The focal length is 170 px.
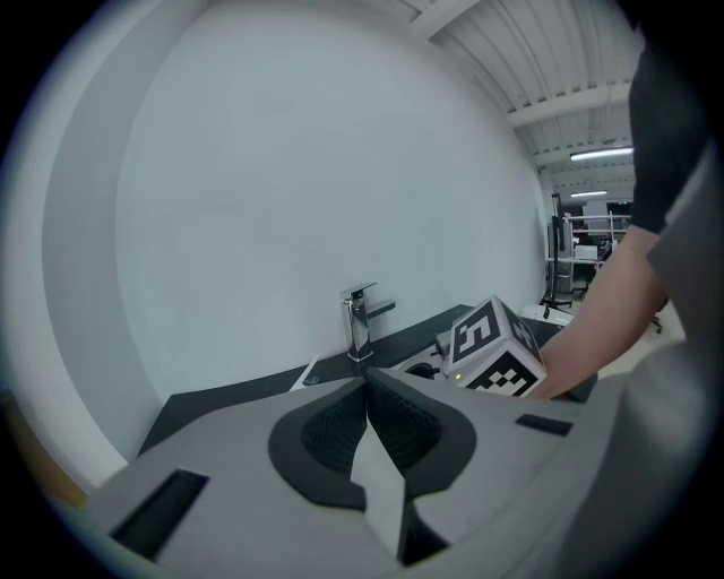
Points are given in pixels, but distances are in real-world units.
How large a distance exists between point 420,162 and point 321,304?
57.1cm

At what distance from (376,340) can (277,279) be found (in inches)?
12.50

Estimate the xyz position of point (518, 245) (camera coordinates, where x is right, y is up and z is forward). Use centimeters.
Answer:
(106.5, 29.6, 91.4)

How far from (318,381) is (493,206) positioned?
1.088 metres

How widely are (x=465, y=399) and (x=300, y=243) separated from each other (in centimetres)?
40.2

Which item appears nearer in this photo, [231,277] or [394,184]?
[231,277]

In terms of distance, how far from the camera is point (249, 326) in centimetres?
34.5

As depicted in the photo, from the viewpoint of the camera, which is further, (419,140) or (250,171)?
(419,140)

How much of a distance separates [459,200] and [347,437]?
0.789m

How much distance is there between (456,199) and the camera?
58.5cm

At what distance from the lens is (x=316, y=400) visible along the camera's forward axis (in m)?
0.070

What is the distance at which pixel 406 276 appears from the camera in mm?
515

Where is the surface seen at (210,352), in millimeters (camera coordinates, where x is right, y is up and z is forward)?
(-351, -146, 303)

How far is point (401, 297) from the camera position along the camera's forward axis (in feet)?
1.688

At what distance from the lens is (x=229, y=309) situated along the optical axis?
0.321 metres

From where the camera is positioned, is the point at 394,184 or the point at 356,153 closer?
the point at 356,153

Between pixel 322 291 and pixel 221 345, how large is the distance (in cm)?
27.7

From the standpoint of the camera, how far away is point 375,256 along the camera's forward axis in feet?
1.518

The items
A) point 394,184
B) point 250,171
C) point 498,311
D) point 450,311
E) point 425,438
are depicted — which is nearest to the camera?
point 425,438

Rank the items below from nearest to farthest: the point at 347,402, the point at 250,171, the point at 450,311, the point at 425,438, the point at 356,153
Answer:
1. the point at 425,438
2. the point at 347,402
3. the point at 250,171
4. the point at 356,153
5. the point at 450,311

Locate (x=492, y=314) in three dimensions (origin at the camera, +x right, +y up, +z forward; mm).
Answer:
(113, -23, 128)

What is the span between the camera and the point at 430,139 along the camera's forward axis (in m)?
0.508

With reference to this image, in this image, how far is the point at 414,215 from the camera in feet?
1.654
